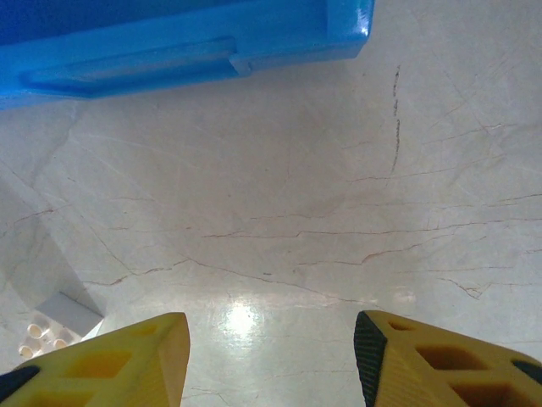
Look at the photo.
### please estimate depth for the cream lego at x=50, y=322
0.178 m

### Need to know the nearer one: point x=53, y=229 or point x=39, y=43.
point x=39, y=43

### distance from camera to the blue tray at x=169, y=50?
0.103 m

